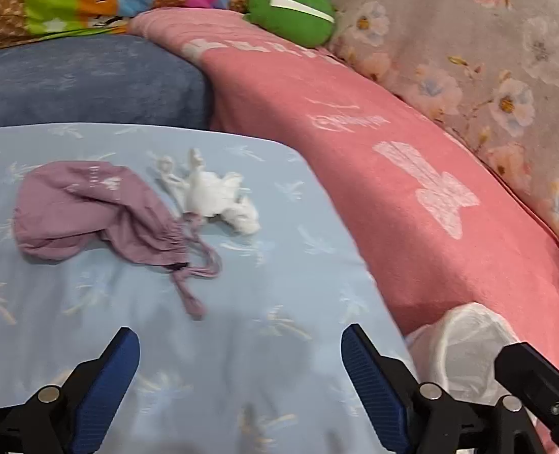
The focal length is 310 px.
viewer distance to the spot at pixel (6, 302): 0.173 meters
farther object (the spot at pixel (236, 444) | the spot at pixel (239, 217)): The spot at pixel (239, 217)
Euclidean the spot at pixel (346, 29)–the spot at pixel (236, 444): 1.261 meters
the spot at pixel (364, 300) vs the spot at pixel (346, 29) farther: The spot at pixel (346, 29)
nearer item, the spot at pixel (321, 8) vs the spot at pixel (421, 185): The spot at pixel (421, 185)
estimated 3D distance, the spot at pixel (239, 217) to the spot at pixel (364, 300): 0.164 meters
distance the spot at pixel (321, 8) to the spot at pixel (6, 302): 1.282 meters
